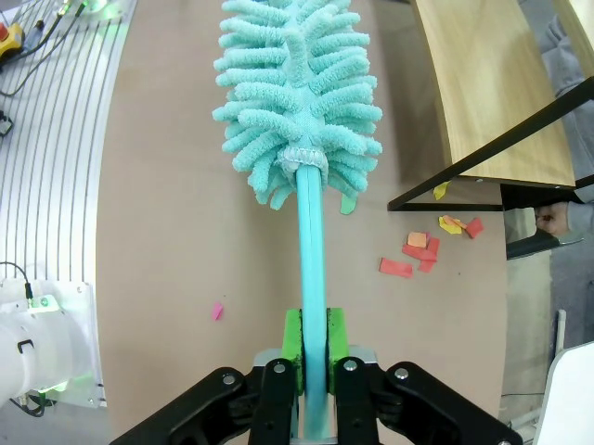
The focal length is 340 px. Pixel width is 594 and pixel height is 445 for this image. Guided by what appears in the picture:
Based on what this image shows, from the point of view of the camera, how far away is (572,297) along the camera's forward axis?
1.352m

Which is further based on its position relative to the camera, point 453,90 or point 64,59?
point 64,59

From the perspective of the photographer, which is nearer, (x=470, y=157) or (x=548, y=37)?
(x=470, y=157)

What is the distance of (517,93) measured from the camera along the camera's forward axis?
30.7 centimetres

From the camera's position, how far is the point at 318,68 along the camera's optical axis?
0.130 meters

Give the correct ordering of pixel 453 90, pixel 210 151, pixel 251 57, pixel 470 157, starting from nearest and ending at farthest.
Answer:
pixel 251 57, pixel 470 157, pixel 453 90, pixel 210 151

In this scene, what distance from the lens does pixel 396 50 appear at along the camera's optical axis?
47.7 centimetres

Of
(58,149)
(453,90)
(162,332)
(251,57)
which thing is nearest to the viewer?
(251,57)

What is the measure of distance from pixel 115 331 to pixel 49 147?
42.4cm

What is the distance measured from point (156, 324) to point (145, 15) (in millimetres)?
493

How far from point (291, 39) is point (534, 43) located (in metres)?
0.425

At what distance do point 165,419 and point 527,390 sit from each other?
1854 millimetres

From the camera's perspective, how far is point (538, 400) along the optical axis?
126.4 centimetres

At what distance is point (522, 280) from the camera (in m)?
1.324

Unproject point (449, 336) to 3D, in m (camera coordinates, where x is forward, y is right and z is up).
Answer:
(0.427, 0.219, -0.152)

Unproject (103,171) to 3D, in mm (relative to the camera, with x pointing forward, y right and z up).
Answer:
(407, -267, 82)

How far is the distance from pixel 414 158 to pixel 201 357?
39.7cm

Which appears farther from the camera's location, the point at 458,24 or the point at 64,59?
the point at 64,59

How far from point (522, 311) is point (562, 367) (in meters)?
1.044

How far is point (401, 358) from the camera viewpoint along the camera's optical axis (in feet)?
1.368

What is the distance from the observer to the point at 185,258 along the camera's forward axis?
16.00 inches

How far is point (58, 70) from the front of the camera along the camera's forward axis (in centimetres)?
55.2

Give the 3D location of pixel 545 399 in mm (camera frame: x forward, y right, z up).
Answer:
(447, 471, -320)
